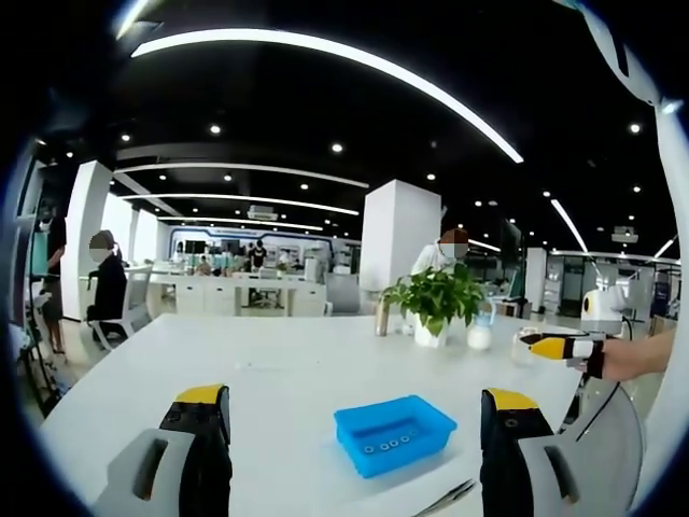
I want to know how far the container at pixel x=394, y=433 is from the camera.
That's 13.2 in.

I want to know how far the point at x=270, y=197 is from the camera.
That's 161.2 in.

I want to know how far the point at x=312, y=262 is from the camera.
That's 133.2 in.

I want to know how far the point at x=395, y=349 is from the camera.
That's 31.2 in.

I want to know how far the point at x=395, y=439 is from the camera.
That's 12.5 in.

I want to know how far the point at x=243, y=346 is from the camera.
That's 26.6 in.

